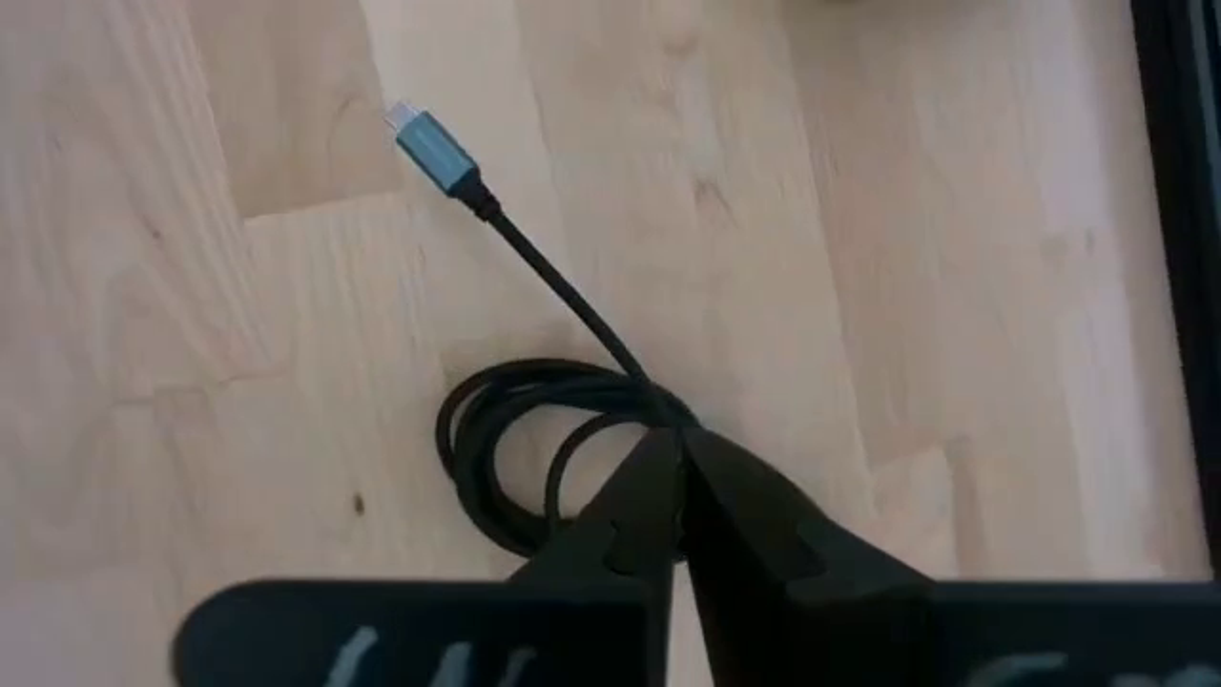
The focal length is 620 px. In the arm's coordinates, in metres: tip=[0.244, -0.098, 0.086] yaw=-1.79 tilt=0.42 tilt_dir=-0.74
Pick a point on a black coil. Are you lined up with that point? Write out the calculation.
Black coil: pixel (640, 392)
Where the gripper would land: (584, 407)
Offset right in the picture ≈ 0.017 m
Offset up in the picture ≈ 0.005 m
Picture right, in the arm's axes = (cos(yaw), sin(yaw)) = (cos(-1.79), sin(-1.79)) = (-0.217, -0.976)
Picture up, in the arm's axes = (-sin(yaw), cos(yaw)) = (0.976, -0.217)
Move = offset right × picture right + offset up × picture up = 0.017 × (-0.217, -0.976) + 0.005 × (0.976, -0.217) = (0.001, -0.018) m
New position = tip + move = (0.244, -0.098) + (0.001, -0.018) = (0.245, -0.116) m
Distance to move = √(0.001² + (-0.018)²) = 0.018 m
Lined up (within 0.02 m)? 0.018 < 0.02, so yes
